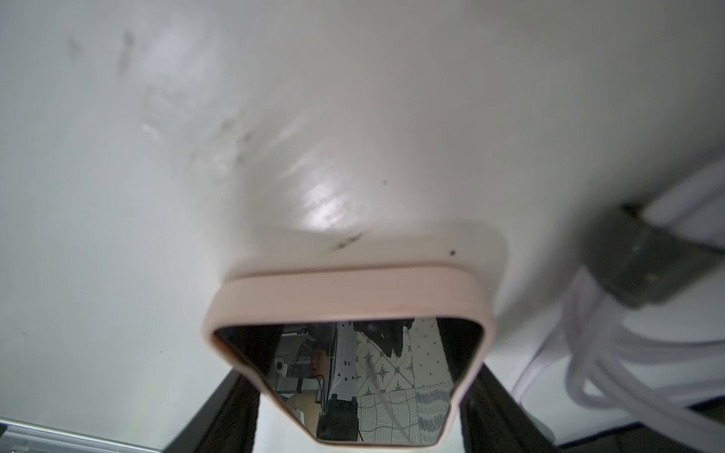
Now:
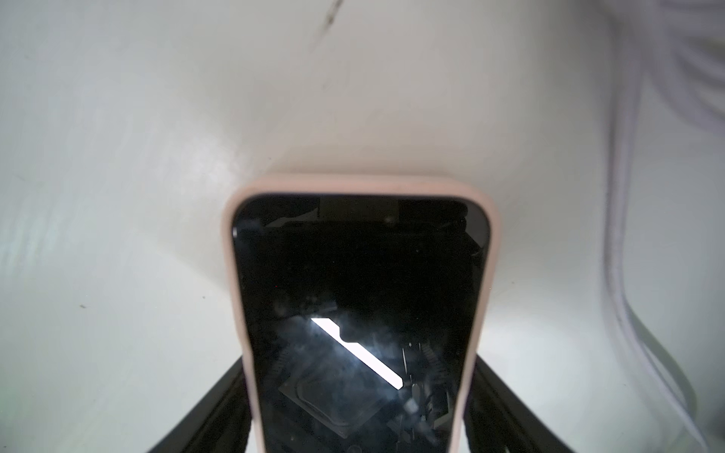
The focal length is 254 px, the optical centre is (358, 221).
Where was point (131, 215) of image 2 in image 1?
[79, 307]
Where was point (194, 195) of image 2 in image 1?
[159, 312]
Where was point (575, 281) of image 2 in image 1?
hidden
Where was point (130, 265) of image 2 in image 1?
[75, 330]
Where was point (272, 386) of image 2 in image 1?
moved
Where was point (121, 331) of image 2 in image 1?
[60, 358]
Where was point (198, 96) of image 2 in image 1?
[178, 262]
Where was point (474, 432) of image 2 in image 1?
on the gripper
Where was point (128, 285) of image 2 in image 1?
[72, 339]
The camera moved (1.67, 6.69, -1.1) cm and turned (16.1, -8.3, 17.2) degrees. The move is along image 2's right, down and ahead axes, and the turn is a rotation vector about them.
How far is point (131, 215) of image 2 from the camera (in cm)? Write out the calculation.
Match in image 1: (79, 307)
Lens distortion: small
Without the rotation = (79, 307) rotated by (-16.1, 8.3, -17.2) degrees = (156, 460)
Disparity in y = 460 - 215 = 245 px
Pixels from centre = 460 - 221 = 239 px
Depth = (focal length · move down - pixels from centre · move ahead) / disparity = (254 · 6.69 - 239 · (-1.1)) / 245 = (1699.26 - (-262.9)) / 245 = 1962.16 / 245 = 8.0 cm
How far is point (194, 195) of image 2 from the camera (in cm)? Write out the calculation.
Match in image 1: (159, 312)
Lens distortion: small
Without the rotation = (159, 312) rotated by (-16.1, 8.3, -17.2) degrees = (231, 447)
Disparity in y = 447 - 195 = 252 px
Pixels from centre = 447 - 221 = 226 px
Depth = (focal length · move down - pixels from centre · move ahead) / disparity = (254 · 6.69 - 226 · (-1.1)) / 252 = (1699.26 - (-248.6)) / 252 = 1947.86 / 252 = 7.7 cm
